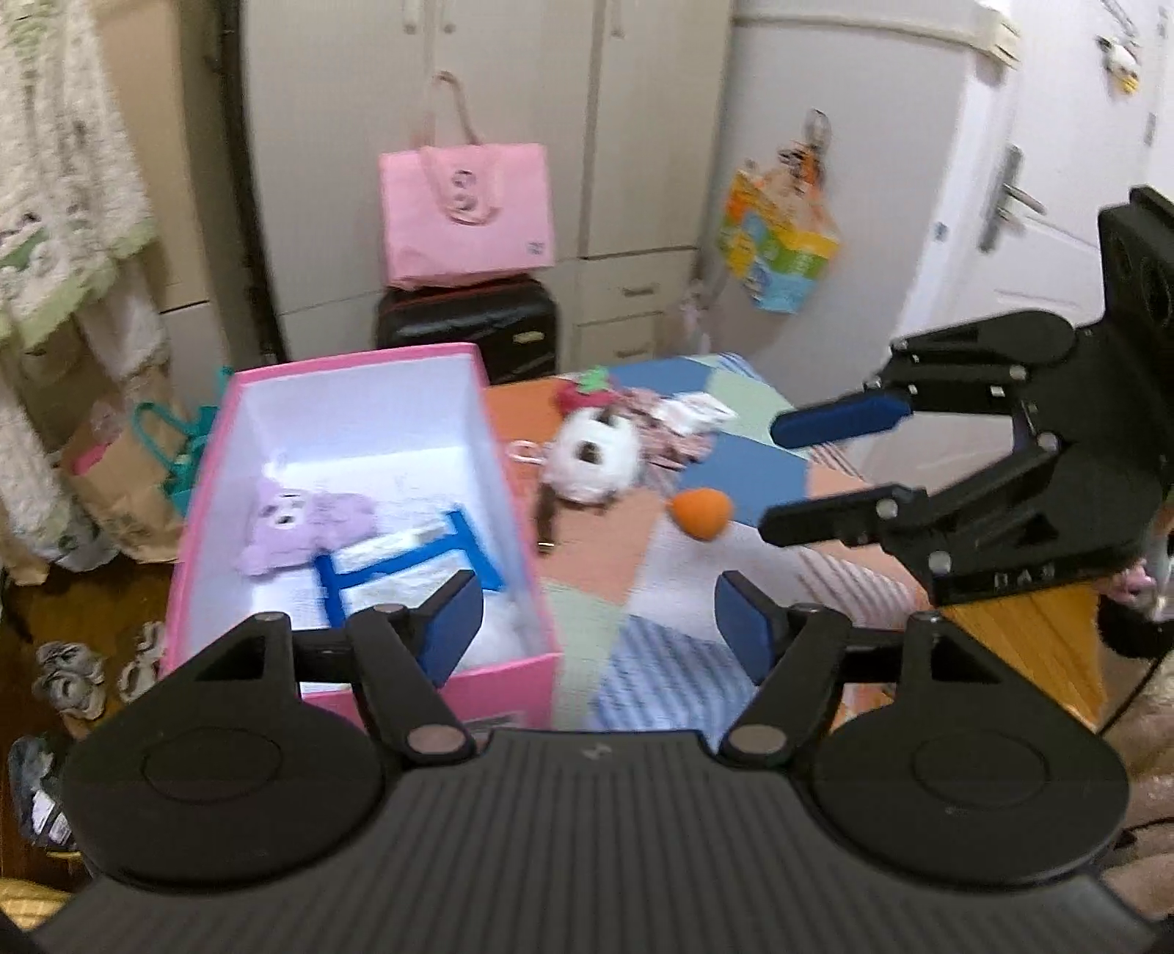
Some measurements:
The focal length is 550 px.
The estimated width of the orange egg-shaped sponge is 1.9 inches.
The camera is separated from the pink box by 17.8 inches.
